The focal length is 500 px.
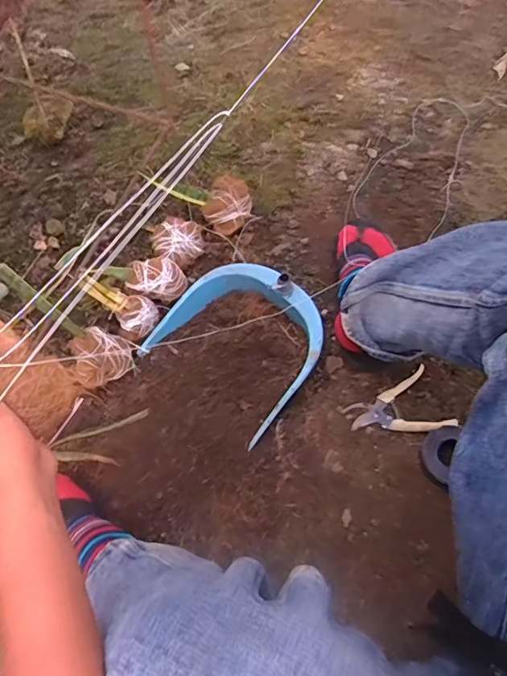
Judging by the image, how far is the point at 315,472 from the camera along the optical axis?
0.742m

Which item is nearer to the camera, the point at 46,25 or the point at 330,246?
the point at 330,246

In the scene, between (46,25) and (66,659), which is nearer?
(66,659)

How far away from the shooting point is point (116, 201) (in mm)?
958

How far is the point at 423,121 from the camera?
1.043m

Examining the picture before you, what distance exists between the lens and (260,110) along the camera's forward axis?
1069mm

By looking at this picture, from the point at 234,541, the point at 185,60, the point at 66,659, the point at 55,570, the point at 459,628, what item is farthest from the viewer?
the point at 185,60

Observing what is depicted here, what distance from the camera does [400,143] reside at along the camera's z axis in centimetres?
102.1

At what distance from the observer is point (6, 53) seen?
1.156m

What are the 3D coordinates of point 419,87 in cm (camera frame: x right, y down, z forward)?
(36.1, -54.4, 108.5)

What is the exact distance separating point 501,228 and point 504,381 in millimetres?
160

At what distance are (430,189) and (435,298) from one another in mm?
531

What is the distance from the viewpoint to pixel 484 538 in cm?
48.6

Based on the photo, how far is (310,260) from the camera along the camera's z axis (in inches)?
36.34

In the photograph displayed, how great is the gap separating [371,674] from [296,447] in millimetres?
495

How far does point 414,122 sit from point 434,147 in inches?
3.20

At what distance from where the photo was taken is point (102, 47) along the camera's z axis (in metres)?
1.159

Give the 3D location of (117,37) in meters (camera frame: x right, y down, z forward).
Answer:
(-0.318, -0.701, 1.165)

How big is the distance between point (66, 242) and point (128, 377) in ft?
0.996

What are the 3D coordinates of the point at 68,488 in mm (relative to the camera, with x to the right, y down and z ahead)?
(-255, 208, 691)

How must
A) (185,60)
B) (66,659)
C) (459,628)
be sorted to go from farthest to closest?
1. (185,60)
2. (459,628)
3. (66,659)

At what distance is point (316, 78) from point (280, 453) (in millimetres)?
839

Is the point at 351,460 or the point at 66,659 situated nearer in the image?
the point at 66,659
